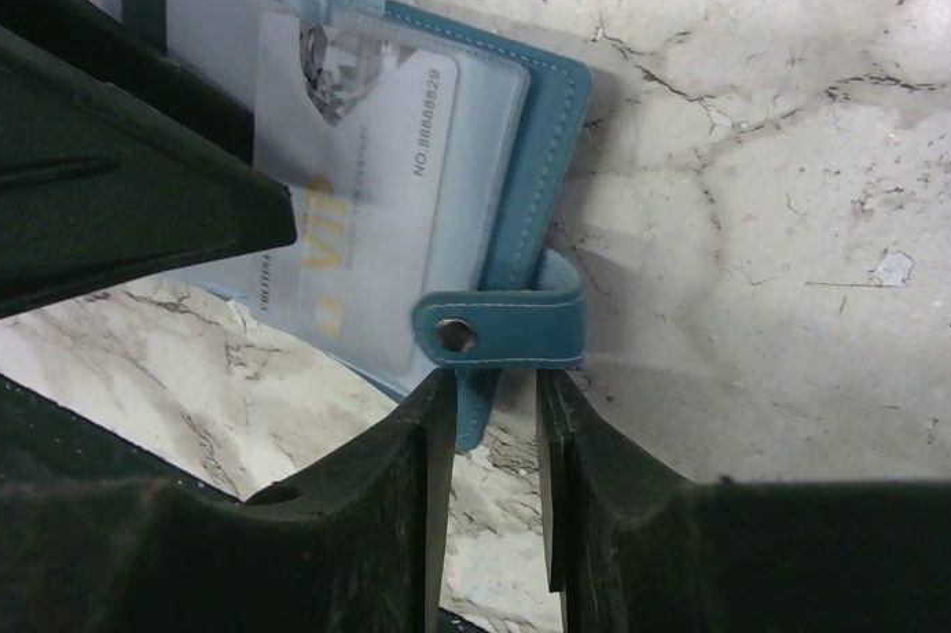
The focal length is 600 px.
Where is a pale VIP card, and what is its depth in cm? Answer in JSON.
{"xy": [356, 91], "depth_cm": 14.2}
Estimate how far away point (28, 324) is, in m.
0.26
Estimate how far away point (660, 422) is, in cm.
15.9
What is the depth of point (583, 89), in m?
0.13
